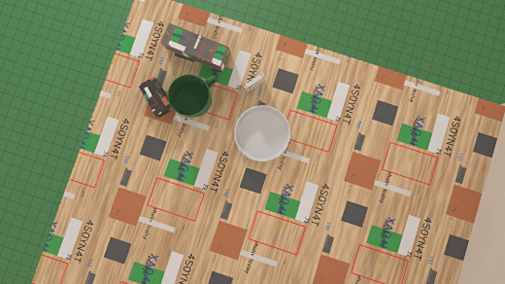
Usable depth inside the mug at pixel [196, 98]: 3 inches
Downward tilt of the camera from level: 87 degrees
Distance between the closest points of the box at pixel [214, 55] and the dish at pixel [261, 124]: 4 inches
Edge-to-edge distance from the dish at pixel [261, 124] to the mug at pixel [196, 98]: 3 inches
